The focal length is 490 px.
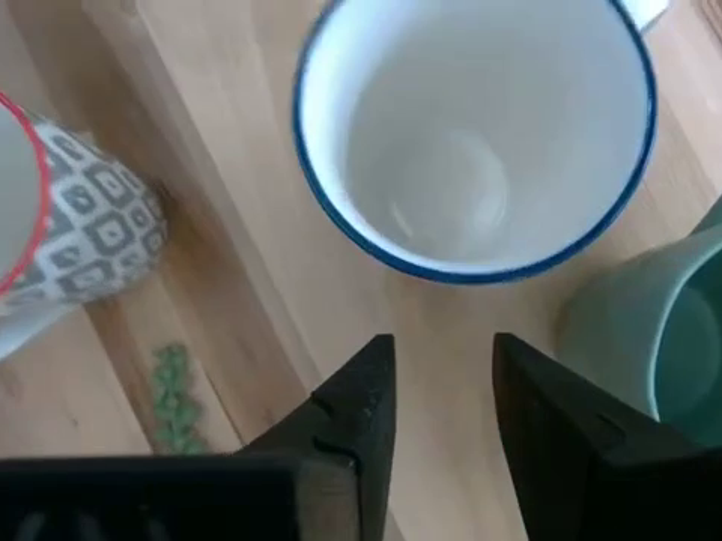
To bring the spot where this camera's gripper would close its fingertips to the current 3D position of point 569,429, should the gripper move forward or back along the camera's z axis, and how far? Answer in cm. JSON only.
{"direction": "back", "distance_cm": 4.3}

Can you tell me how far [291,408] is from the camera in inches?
10.44

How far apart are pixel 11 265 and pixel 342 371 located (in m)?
0.145

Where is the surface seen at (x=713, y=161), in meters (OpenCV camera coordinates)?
(0.192, -0.060, 0.249)

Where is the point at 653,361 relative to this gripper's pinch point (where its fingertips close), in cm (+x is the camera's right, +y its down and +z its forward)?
(5.1, 0.3, 0.5)

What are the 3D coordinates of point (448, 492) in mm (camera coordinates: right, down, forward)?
(39, 98, 211)

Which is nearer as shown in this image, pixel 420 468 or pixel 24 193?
pixel 24 193

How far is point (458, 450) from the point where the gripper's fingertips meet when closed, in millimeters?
123

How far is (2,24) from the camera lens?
0.297 m

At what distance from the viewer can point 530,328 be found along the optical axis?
0.695 ft

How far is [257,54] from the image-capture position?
23.0cm

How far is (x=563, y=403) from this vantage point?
0.070 m

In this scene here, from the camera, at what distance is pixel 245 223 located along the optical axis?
227 millimetres

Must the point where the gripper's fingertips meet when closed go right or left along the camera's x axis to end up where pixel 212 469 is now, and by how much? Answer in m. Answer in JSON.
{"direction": "left", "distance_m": 0.031}

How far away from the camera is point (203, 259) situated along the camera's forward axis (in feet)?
0.904

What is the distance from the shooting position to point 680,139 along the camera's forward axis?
21.1cm

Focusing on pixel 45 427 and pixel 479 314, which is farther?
pixel 45 427

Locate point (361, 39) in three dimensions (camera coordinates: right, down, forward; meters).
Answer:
(0.000, -0.060, 0.127)

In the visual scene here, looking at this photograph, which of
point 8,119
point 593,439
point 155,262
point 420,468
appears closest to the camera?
point 593,439

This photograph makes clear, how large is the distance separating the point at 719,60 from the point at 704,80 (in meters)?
0.014

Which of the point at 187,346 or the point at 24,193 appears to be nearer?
the point at 24,193

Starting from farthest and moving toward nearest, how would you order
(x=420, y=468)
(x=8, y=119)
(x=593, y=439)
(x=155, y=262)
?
(x=155, y=262), (x=420, y=468), (x=8, y=119), (x=593, y=439)

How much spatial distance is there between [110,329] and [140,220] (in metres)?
0.080

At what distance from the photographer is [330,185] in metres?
0.118

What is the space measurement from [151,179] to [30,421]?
0.148 m

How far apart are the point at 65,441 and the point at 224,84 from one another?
209 millimetres

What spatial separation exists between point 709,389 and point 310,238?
185 millimetres
